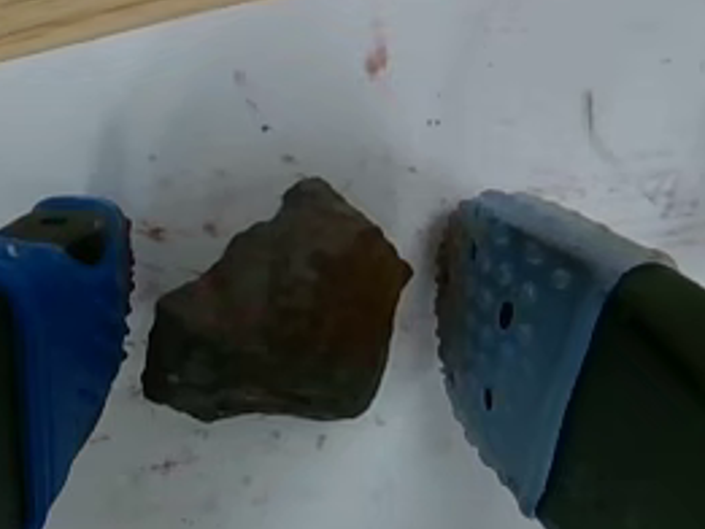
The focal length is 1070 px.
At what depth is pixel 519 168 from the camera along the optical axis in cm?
11.9

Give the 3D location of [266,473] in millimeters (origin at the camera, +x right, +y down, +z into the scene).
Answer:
(-11, 25, 128)

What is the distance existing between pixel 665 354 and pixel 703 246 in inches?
1.14

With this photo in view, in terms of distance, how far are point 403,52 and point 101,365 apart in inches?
1.96

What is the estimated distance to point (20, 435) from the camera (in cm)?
11.1

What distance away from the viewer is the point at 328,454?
0.128 metres

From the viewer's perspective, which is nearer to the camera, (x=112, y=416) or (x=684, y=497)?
(x=684, y=497)

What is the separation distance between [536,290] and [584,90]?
2.2 centimetres

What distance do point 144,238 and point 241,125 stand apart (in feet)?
0.055

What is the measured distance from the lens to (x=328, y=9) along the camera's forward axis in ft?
0.359

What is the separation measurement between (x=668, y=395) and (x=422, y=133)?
3.7cm

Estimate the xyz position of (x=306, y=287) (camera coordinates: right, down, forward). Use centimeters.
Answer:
(-0.6, 0.3, 12.5)

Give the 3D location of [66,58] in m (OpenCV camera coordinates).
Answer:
(-0.030, -0.022, 0.108)

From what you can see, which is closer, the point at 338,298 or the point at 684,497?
the point at 684,497

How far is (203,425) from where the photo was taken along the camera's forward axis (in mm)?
125

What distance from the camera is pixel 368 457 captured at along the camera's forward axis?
12.9 cm

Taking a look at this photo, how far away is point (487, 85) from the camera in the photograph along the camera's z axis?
0.115 meters

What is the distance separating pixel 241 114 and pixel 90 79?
1.6 centimetres

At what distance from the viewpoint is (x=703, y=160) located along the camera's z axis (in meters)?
0.121

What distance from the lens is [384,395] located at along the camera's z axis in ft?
0.414
